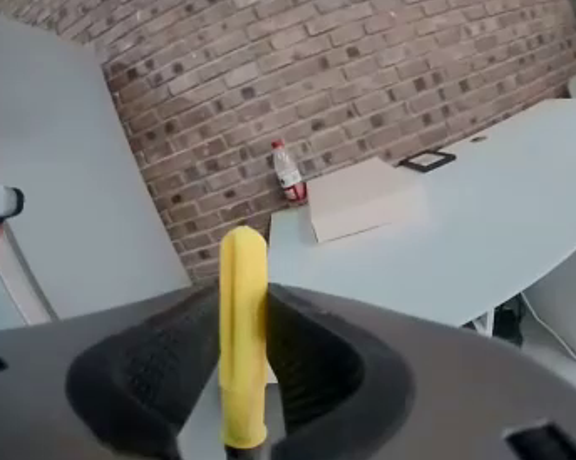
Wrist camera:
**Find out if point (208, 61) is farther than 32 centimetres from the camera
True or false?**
true

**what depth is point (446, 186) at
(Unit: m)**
Close to 0.59 metres.

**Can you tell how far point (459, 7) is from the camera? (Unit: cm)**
Roughly 64 centimetres from the viewpoint.

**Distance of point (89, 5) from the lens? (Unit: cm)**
Approximately 52 centimetres.

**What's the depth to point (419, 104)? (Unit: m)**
Point (419, 104) sits about 0.77 metres away.

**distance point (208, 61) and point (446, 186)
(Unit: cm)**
About 79 centimetres apart.

